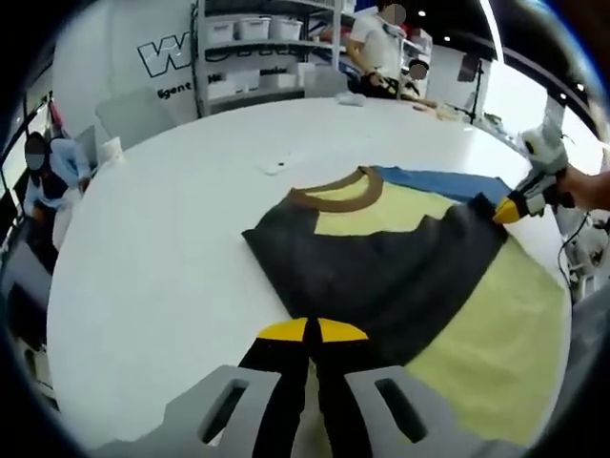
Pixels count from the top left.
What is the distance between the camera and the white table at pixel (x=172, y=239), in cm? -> It's roughly 19.3 cm from the lens.
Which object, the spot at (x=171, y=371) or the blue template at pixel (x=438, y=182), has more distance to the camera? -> The blue template at pixel (x=438, y=182) is the farther one.
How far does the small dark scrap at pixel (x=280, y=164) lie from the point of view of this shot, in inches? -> Estimated at 12.2 in.
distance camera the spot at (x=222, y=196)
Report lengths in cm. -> Roughly 25.0 cm.
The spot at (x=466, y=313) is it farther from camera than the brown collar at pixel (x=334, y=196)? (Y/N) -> N
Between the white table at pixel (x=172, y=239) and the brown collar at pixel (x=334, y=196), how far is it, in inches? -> approx 7.9 in
